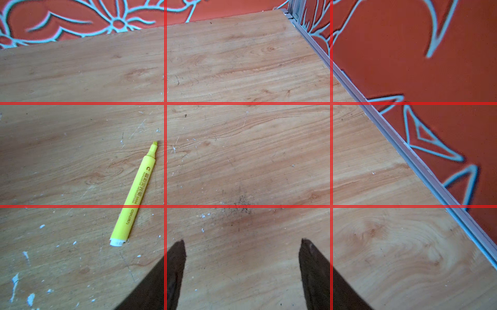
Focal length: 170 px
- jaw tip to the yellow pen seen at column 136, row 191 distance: 0.168 m
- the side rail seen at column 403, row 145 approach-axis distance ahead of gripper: 0.222 m
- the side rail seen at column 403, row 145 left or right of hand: right
